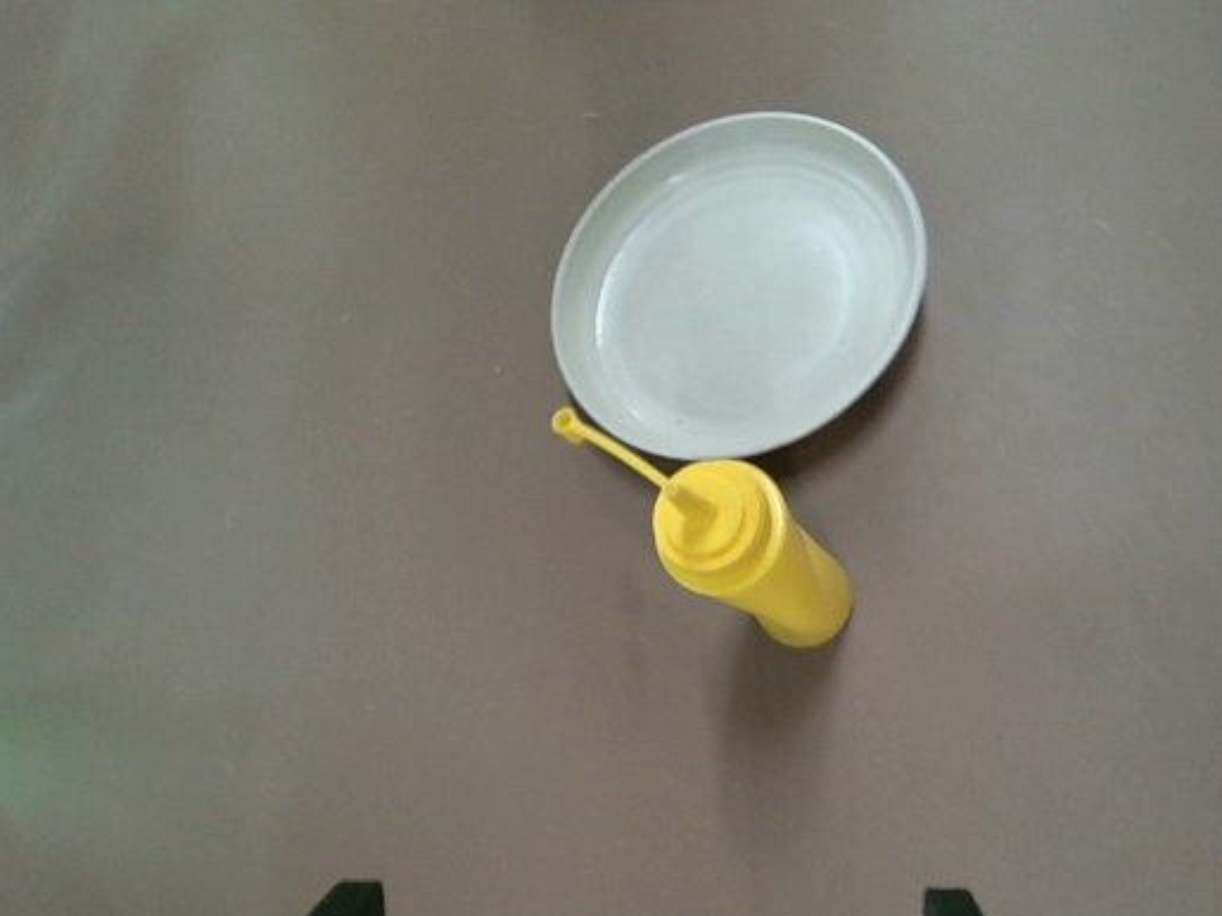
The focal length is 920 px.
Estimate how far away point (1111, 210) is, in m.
0.443
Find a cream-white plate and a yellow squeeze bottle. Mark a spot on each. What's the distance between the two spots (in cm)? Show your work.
Cream-white plate: at (741, 283), depth ≈ 48.8 cm
Yellow squeeze bottle: at (729, 539), depth ≈ 29.8 cm
Gap across the image ≈ 14.4 cm
Depth gap = 48.8 - 29.8 = 19.0 cm
Distance = √(gap across the image² + depth gap²) = √(14.4² + 19.0²) = 23.8 cm
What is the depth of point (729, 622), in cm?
44.6
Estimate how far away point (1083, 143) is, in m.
0.456
